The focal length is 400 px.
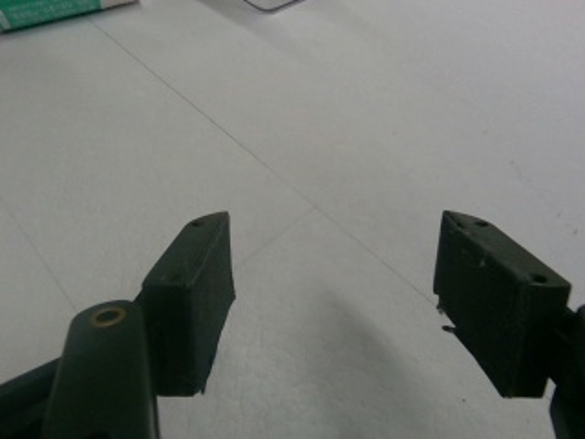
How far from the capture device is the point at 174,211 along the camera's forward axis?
0.528ft

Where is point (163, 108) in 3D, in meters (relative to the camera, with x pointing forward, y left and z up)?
(0.197, 0.063, 0.055)

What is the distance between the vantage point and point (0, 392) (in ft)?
0.20

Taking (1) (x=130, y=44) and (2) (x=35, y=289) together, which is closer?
(2) (x=35, y=289)

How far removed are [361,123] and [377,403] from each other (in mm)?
128

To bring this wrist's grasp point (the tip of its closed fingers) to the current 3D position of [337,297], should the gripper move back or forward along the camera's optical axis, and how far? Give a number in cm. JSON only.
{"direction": "forward", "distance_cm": 2.9}

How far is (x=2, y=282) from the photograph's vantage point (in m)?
0.14

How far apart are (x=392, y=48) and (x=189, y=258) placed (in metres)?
0.21

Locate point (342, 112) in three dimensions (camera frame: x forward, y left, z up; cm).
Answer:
(20.0, -2.5, 5.4)

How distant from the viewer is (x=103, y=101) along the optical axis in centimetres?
19.8

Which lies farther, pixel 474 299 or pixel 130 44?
pixel 130 44

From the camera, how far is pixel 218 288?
0.09 metres

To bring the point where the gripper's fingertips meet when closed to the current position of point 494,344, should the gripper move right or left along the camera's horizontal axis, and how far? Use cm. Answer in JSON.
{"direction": "right", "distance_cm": 2.8}

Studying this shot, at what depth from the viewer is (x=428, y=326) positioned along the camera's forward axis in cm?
13.6

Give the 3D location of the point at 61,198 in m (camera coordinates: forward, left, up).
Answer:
(0.163, 0.094, 0.009)

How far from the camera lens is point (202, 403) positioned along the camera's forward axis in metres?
0.12

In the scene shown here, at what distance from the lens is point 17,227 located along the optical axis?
15.4 cm

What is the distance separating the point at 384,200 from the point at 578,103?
0.14m

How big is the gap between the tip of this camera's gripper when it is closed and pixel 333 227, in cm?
4.7

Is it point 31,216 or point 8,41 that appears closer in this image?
point 31,216

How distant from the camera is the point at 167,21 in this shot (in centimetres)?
24.4

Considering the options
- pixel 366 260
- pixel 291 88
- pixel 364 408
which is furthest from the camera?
pixel 291 88

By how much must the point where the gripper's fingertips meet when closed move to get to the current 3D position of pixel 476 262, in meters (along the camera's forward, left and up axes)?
(-0.032, -0.027, -0.002)

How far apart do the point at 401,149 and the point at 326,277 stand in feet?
0.26

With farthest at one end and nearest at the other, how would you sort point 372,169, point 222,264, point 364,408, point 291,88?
point 291,88, point 372,169, point 364,408, point 222,264

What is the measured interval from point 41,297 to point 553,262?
0.622 feet

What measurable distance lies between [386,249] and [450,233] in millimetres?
64
